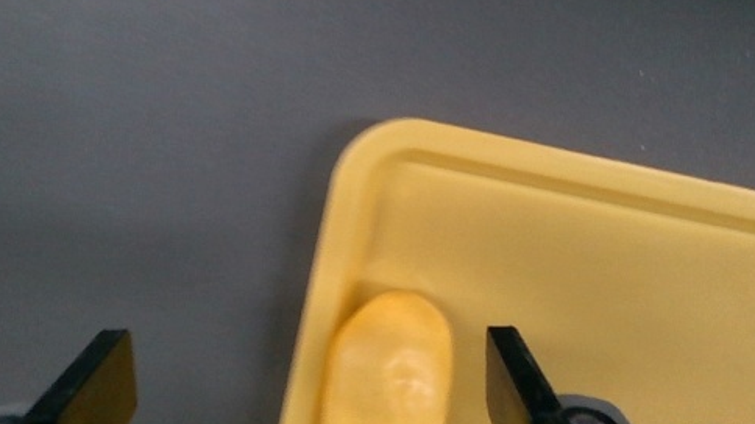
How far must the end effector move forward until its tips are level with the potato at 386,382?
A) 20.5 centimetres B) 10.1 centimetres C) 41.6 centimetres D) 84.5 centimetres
B

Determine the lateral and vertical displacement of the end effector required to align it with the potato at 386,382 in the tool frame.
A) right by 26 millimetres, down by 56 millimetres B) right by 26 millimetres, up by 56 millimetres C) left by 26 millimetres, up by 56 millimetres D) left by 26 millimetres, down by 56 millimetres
A

